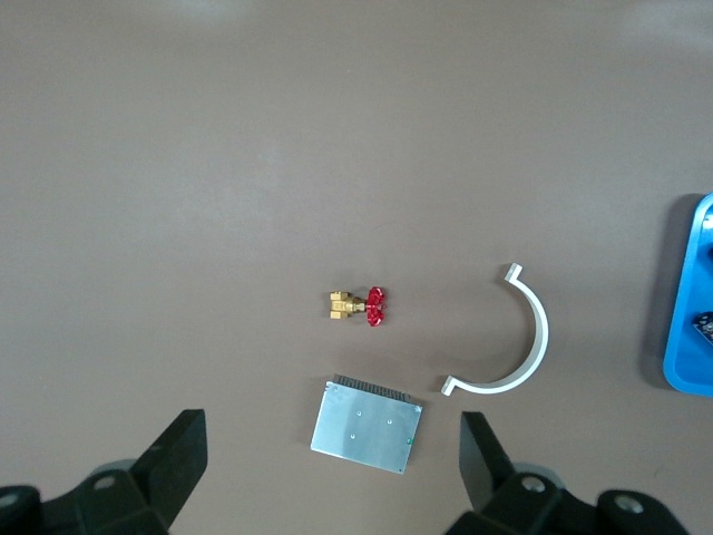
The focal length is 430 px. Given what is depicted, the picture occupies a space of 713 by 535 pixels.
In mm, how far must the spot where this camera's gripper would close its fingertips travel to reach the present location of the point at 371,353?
440

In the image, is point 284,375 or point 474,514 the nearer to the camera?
point 474,514

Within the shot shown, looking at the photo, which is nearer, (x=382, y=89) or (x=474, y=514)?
(x=474, y=514)

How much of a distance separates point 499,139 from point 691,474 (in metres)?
0.528

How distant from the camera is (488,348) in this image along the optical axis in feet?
1.941

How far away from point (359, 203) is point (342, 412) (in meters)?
0.280

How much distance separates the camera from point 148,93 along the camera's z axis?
1.934 feet

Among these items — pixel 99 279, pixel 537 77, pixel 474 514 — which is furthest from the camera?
pixel 99 279

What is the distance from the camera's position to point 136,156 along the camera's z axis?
597 millimetres

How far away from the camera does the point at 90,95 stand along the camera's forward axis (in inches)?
23.37

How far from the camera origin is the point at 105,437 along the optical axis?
62.9 centimetres

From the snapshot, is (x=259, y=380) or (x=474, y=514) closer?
(x=474, y=514)

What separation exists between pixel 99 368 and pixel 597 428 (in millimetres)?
711

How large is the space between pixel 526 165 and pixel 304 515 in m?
0.582

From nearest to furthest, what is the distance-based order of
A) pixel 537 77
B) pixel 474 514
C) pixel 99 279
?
pixel 474 514, pixel 537 77, pixel 99 279

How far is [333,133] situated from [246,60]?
153mm

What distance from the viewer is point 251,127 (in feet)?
1.924

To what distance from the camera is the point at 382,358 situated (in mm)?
601

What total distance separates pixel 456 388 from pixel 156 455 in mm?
527

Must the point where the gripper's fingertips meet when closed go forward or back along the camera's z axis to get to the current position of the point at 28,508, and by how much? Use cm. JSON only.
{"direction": "back", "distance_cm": 6.8}

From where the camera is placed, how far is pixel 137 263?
60.8cm

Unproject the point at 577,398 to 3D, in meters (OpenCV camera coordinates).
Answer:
(0.299, 0.174, 0.590)

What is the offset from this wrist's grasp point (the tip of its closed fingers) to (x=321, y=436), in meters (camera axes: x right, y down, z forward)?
(-0.041, 0.156, 0.409)

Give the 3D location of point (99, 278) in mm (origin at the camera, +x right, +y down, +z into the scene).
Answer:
(-372, 8, 612)

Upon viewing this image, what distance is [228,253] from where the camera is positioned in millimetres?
601

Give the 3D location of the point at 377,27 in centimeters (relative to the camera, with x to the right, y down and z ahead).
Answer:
(2.2, -32.4, 56.8)

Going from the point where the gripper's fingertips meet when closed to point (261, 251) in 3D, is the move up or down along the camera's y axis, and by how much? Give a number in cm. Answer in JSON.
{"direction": "up", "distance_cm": 9.1}
